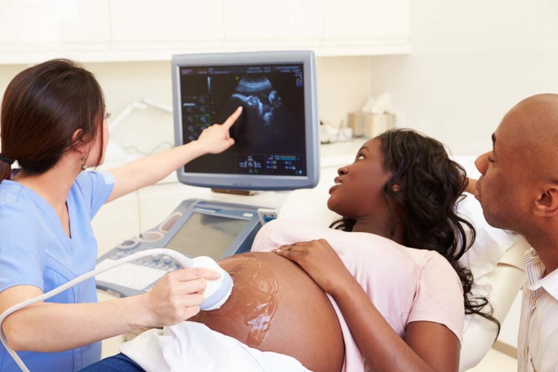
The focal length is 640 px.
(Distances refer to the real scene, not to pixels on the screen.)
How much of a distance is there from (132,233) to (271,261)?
6.44 ft

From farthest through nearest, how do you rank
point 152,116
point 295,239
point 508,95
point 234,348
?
1. point 152,116
2. point 508,95
3. point 295,239
4. point 234,348

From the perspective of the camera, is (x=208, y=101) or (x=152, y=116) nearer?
(x=208, y=101)

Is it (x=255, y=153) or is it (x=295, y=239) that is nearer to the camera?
(x=295, y=239)

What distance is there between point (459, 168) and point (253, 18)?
195 cm

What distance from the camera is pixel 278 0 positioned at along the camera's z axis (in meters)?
3.46

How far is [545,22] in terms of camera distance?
2.80 m

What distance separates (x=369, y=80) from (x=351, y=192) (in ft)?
8.68

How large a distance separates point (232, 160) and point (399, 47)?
2.07m

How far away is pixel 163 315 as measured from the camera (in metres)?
1.12

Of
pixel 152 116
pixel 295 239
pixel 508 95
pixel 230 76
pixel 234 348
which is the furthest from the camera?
pixel 152 116

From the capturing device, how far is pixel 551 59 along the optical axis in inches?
109

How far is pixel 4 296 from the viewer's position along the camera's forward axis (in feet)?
3.98

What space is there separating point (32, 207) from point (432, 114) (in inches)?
105

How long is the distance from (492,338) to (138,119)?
2.50m

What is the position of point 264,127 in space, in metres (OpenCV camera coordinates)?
(-0.04, -0.18, 1.97)

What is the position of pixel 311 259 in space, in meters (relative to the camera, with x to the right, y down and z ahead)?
(0.07, 0.16, 1.42)

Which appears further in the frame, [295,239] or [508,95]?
[508,95]

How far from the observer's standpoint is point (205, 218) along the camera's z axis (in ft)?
6.75

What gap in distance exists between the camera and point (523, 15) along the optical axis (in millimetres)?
2918

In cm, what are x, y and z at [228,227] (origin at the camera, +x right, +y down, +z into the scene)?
(-16, 13, 199)

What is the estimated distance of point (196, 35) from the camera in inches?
129

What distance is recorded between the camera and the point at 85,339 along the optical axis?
1.18m
